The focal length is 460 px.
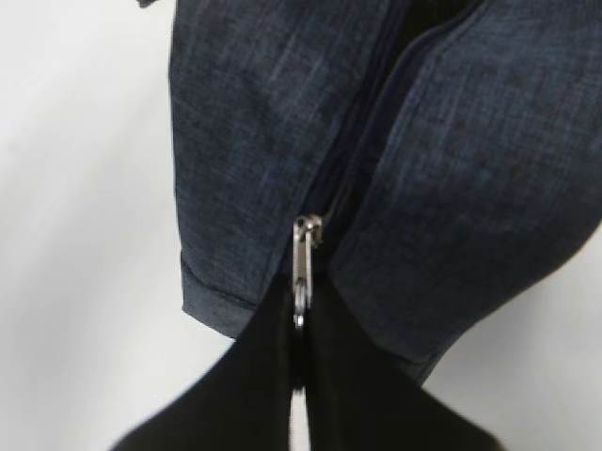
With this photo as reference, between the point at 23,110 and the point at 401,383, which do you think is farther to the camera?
the point at 23,110

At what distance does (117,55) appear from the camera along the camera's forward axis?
39.6cm

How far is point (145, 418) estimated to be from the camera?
0.862ft

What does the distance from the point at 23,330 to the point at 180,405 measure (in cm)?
28.1

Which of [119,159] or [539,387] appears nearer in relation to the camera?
[539,387]

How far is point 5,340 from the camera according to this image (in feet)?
0.954

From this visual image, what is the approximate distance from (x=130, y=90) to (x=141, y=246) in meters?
0.142

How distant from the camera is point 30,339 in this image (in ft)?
0.950

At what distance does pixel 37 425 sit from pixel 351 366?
0.876 feet

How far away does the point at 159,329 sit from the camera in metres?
0.285

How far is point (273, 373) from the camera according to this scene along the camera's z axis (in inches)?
2.95

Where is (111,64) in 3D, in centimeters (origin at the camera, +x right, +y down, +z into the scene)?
(-16.2, -12.2, 39.2)

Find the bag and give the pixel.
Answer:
(245, 141)

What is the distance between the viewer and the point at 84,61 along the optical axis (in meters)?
0.397

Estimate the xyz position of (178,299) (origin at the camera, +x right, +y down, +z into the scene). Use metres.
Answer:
(-0.079, 0.058, 0.293)

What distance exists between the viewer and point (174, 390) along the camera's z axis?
0.269 metres
